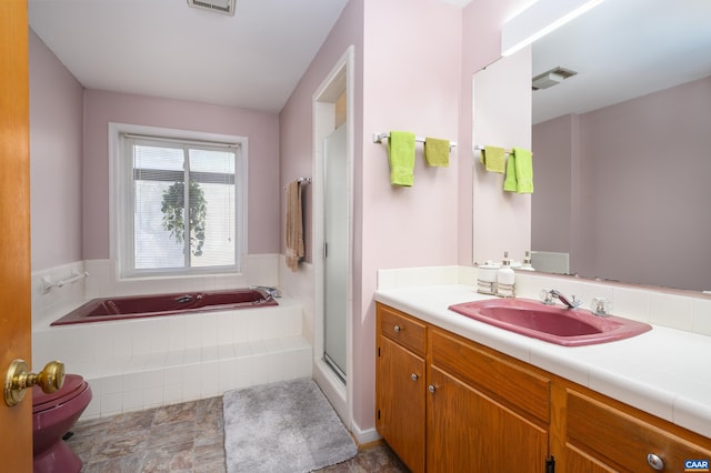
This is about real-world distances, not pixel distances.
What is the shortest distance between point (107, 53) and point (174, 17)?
888 millimetres

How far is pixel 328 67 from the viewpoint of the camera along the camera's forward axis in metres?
2.32

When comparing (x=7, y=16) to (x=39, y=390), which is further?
(x=39, y=390)

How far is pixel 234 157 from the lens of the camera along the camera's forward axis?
385cm

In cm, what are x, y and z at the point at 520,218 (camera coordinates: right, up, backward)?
(86, 10, -172)

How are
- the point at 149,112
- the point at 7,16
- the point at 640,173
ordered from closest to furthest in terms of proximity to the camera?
the point at 7,16, the point at 640,173, the point at 149,112

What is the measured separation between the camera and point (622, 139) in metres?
1.28

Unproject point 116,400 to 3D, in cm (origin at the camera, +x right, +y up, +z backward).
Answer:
(-160, -110, -220)

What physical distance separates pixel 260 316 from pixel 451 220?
6.10ft

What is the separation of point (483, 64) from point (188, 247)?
3.33 m

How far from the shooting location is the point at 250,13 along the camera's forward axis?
2121mm

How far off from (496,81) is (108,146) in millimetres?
3527

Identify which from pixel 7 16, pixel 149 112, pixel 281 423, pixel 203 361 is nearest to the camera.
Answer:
pixel 7 16

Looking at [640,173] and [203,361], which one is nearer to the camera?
[640,173]

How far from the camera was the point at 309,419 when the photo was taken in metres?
2.09

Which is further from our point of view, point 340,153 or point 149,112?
point 149,112

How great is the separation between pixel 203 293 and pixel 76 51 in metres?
2.30

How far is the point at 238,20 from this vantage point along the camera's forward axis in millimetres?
2189

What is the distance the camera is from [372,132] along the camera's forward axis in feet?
5.83

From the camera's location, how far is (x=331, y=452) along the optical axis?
69.7 inches

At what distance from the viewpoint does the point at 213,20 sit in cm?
219

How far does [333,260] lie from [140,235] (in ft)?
7.85

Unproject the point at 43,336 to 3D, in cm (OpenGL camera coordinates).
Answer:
(-214, -69, -226)
